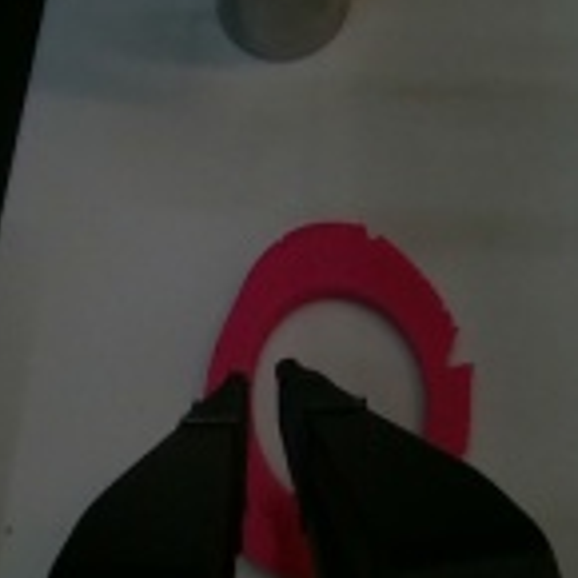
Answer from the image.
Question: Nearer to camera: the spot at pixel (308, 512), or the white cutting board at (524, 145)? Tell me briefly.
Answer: That's the spot at pixel (308, 512).

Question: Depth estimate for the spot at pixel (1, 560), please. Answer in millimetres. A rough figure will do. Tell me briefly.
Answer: Maybe 181 millimeters.

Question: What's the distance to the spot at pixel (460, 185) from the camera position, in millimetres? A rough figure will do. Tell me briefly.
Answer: Looks like 228 millimeters.

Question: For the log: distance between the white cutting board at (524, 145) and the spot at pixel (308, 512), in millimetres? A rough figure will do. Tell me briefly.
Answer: I'd say 155 millimeters.

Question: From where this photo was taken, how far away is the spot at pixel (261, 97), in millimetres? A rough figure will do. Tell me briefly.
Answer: Its depth is about 238 millimeters.

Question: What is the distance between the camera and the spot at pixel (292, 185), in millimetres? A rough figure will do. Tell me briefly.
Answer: That's 225 millimeters.

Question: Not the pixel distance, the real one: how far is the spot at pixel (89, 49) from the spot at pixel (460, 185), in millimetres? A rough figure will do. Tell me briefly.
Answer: Approximately 150 millimeters.

